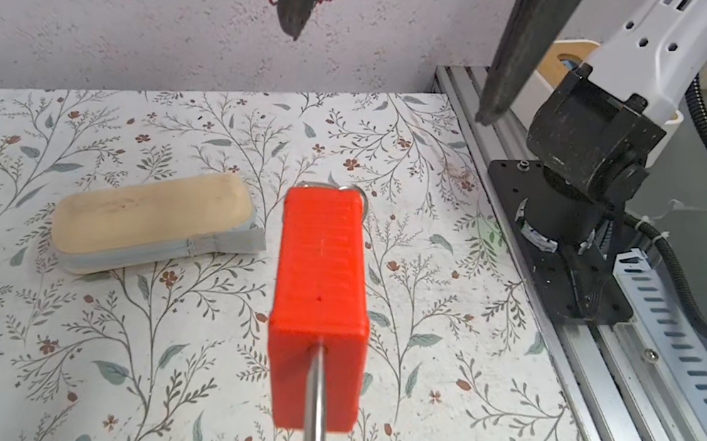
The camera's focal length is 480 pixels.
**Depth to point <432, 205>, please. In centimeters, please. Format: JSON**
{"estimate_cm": 51.2}

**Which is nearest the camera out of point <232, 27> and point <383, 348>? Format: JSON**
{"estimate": "point <383, 348>"}

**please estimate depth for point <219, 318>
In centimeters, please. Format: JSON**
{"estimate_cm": 39.4}

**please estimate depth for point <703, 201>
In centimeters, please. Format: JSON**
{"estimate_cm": 55.6}

